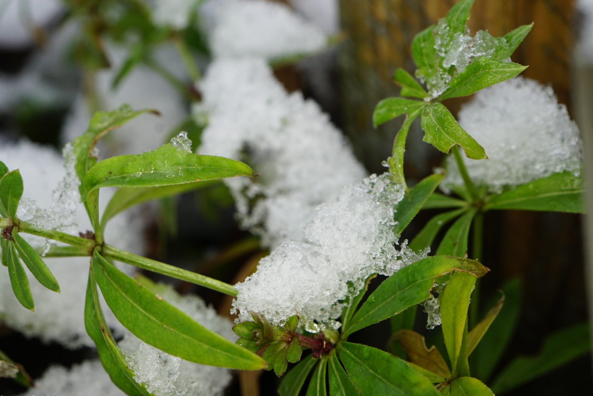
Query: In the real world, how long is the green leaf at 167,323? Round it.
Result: 3 cm.
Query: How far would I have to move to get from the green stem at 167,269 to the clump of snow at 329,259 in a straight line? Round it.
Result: 3 cm.
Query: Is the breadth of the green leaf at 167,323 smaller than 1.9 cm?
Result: Yes.
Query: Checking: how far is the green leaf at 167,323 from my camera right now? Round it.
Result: 13 cm.
